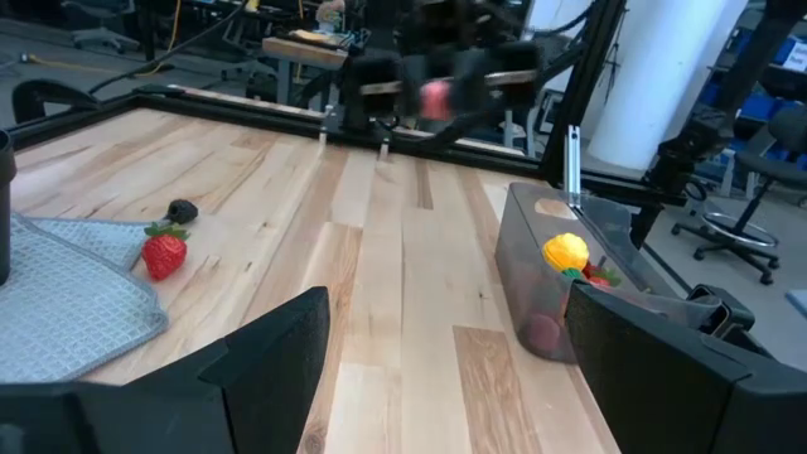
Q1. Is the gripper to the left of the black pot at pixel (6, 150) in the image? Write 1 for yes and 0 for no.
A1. 0

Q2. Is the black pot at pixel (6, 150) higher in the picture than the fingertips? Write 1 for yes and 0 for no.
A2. 1

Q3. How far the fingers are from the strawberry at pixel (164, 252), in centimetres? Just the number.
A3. 30.5

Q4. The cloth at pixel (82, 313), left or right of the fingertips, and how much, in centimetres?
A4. left 23.6

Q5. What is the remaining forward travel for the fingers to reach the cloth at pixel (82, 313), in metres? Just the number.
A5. 0.146

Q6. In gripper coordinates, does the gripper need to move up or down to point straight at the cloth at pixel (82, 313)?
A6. down

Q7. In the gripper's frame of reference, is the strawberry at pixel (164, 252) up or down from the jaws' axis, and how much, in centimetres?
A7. down 7.5

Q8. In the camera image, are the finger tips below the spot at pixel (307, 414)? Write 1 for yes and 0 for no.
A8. 0

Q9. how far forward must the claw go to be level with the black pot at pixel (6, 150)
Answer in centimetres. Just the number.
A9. 16.9

